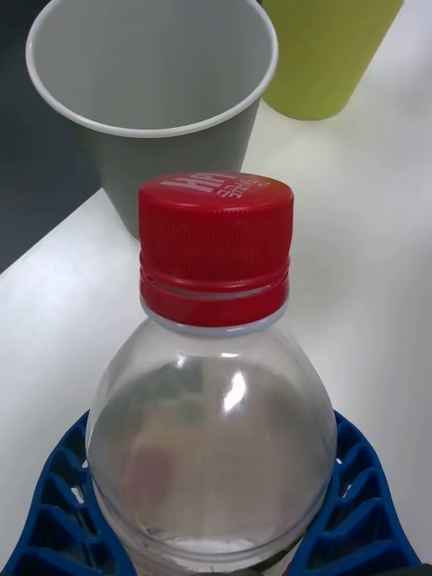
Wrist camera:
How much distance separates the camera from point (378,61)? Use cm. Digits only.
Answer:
62.7
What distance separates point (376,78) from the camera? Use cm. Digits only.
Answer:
61.1
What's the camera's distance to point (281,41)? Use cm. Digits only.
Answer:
46.8
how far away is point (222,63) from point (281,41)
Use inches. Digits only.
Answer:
5.7
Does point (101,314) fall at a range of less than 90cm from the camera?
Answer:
Yes
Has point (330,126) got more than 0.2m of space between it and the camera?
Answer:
Yes
